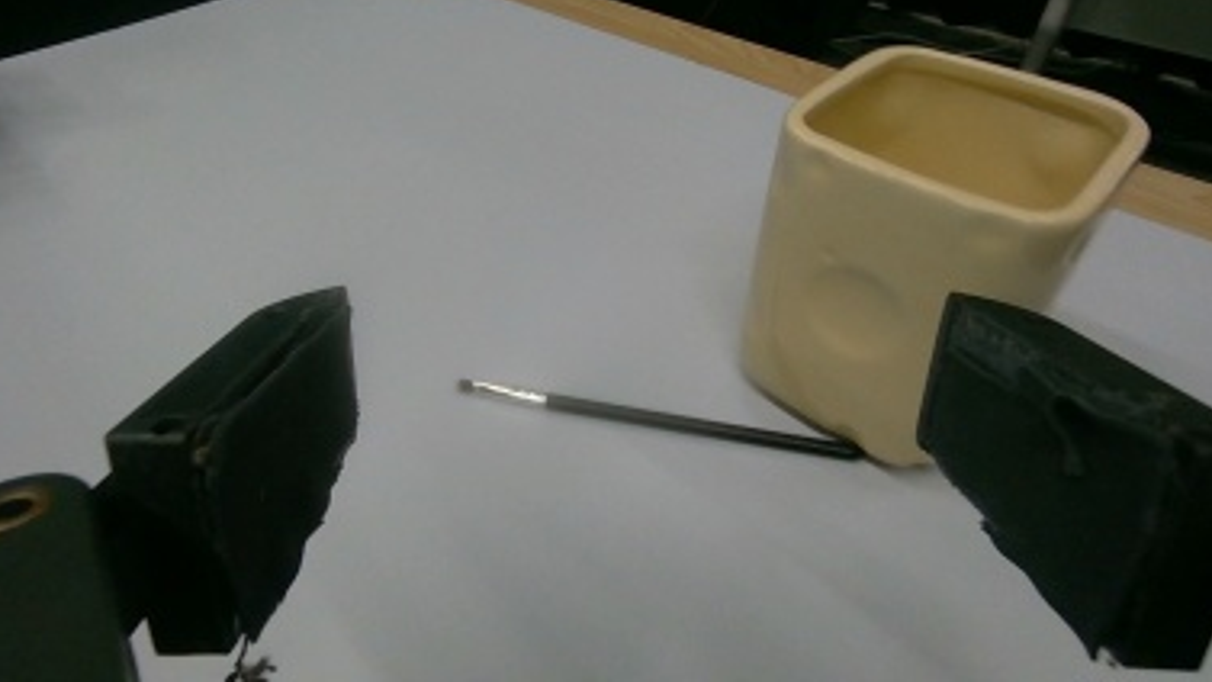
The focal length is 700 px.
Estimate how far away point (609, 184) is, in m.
0.378
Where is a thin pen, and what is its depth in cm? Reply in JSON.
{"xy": [821, 448], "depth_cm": 24.9}
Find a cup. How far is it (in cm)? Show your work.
Pixel: (953, 162)
Endpoints: (795, 409), (1004, 69)
Apparent size = √((1004 − 795)² + (409 − 69)²) = 399 px
Real size ≈ 13.1 cm
Distance = focal length × real size ÷ apparent size = 700 × 13.1 ÷ 399 = 23.0 cm
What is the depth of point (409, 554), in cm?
22.7
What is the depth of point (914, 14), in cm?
205.7
